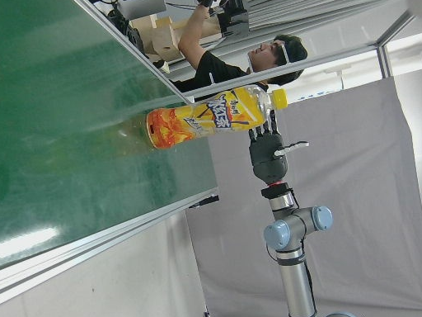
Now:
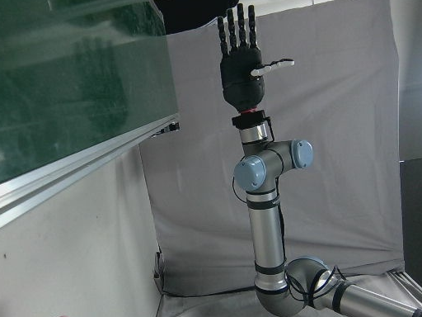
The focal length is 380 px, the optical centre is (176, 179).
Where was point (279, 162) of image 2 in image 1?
[302, 225]
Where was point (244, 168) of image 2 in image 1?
[271, 231]
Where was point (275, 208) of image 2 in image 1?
[302, 264]
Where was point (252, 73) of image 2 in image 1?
[275, 154]
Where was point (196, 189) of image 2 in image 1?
[238, 253]
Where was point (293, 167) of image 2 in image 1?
[316, 229]
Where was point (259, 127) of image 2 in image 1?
[285, 196]
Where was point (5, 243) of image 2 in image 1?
[92, 281]
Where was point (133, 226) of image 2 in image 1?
[182, 285]
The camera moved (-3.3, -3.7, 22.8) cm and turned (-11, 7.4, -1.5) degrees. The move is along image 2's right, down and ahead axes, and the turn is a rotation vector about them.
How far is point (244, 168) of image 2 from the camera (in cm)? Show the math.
Same point in image 1: (271, 231)
Lens distortion: small
Without the rotation = (271, 231) rotated by (11, -7.4, 1.5) degrees = (219, 159)
Parallax in x = 219 − 244 = -25 px
Pixels from centre = 219 − 176 = 43 px
Depth = (focal length × move right − pixels from centre × move ahead) ÷ parallax = (380 × (-3.3) − 43 × 22.8) ÷ (-25) = (-1254 − 980.4) ÷ (-25) = -2234.4 ÷ (-25) = 89.4 cm
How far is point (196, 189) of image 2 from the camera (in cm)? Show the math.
Same point in image 1: (238, 253)
Lens distortion: small
Without the rotation = (238, 253) rotated by (11, -7.4, 1.5) degrees = (187, 180)
Parallax in x = 187 − 196 = -9 px, too small to triangulate
Depth ≈ 148.0 cm
